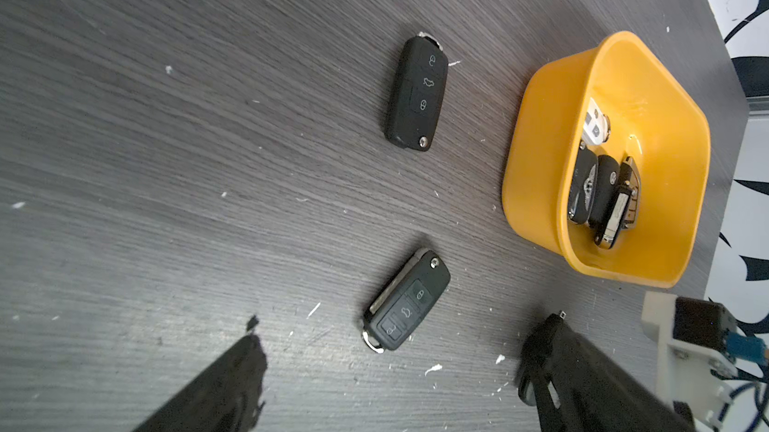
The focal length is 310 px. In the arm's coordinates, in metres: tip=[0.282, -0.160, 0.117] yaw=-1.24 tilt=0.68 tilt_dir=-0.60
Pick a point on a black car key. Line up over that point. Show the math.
Black car key: pixel (399, 308)
Spot straight below the gripper: (310, 258)
Offset right in the picture ≈ 0.050 m
Offset up in the picture ≈ -0.035 m
Picture right, in the arm's axes = (cos(yaw), sin(yaw)) = (cos(-1.24), sin(-1.24)) = (0.325, -0.946)
Picture up, in the arm's axes = (-sin(yaw), cos(yaw)) = (0.946, 0.325)
Move = offset right × picture right + offset up × picture up = 0.050 × (0.325, -0.946) + (-0.035) × (0.946, 0.325) = (-0.017, -0.059) m
Goal = tip + move = (0.282, -0.160) + (-0.017, -0.059) = (0.265, -0.219) m
Distance to move = √((-0.017)² + (-0.059)²) = 0.061 m
Lined up before moving (within 0.02 m)? 0.061 ≥ 0.02, so no
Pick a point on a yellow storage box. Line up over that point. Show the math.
Yellow storage box: pixel (658, 121)
Spot straight below the gripper: (310, 258)
Offset right in the picture ≈ 0.344 m
Offset up in the picture ≈ 0.085 m
Picture right, in the arm's axes = (cos(yaw), sin(yaw)) = (cos(-1.24), sin(-1.24)) = (0.325, -0.946)
Picture up, in the arm's axes = (-sin(yaw), cos(yaw)) = (0.946, 0.325)
Move = offset right × picture right + offset up × picture up = 0.344 × (0.325, -0.946) + 0.085 × (0.946, 0.325) = (0.192, -0.298) m
Goal = tip + move = (0.282, -0.160) + (0.192, -0.298) = (0.474, -0.458) m
Distance to move = √(0.192² + (-0.298)²) = 0.354 m
Lined up before moving (within 0.02 m)? 0.354 ≥ 0.02, so no
